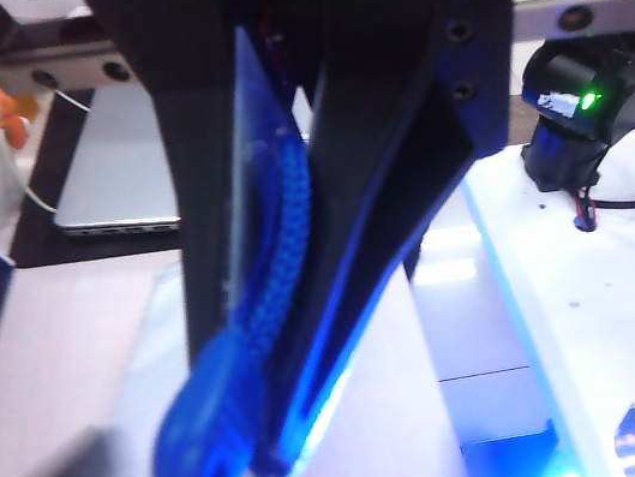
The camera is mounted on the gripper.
In this picture, how far from the camera is pixel (631,18)?
=> Around 0.101 meters.
Looking at this photo, what's the depth of pixel (361,415)?
=> Around 0.371 meters.
Guess how far pixel (19,315) is from the lens.
=> Around 0.431 meters.
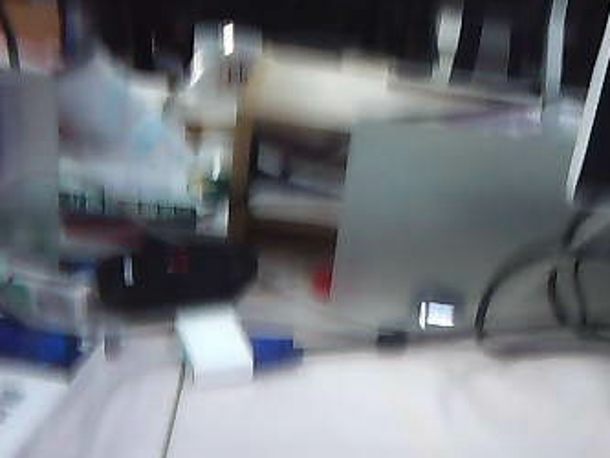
In this picture, how far from the camera is pixel (369,132)?
=> Around 0.592 meters.
Looking at this photo, what's the depth of pixel (13,416)?
=> Around 0.472 meters.
Guess how far pixel (394,125) is from the lens.
=> Around 0.588 meters.
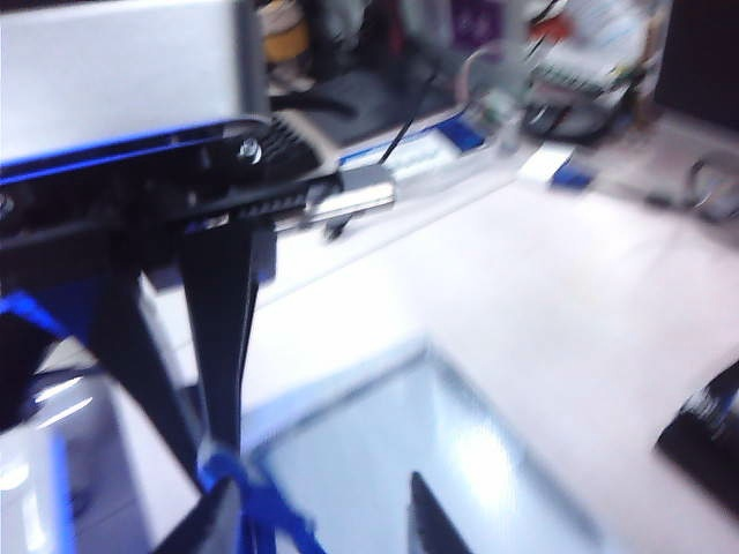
In this picture, how far from the camera is pixel (340,58)?
=> Around 0.967 meters.
Looking at this photo, what's the depth of pixel (410,132)?
=> Around 0.725 meters.
Guess how far pixel (619,513) is from the lens.
=> Around 0.336 meters.
